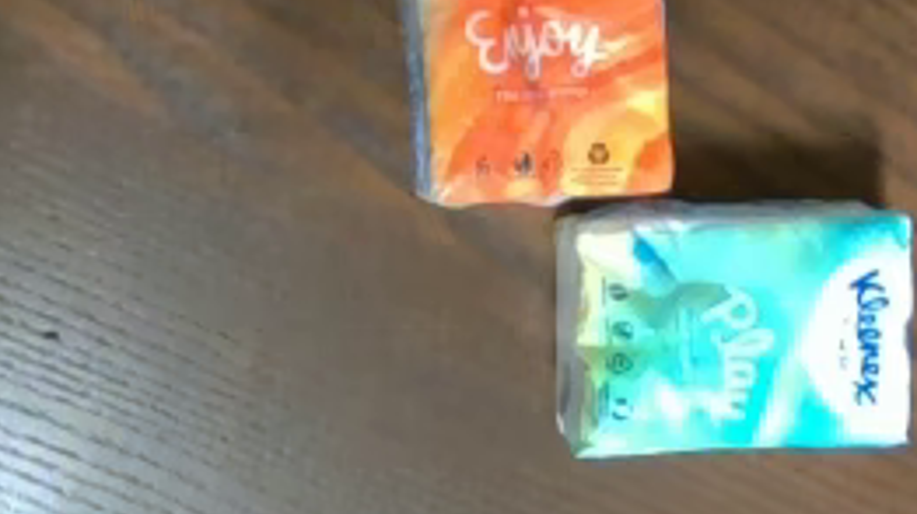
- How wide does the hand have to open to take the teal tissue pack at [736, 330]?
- 5.2cm
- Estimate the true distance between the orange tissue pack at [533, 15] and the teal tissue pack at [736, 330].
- 7.9cm
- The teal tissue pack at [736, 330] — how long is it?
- 7.4cm
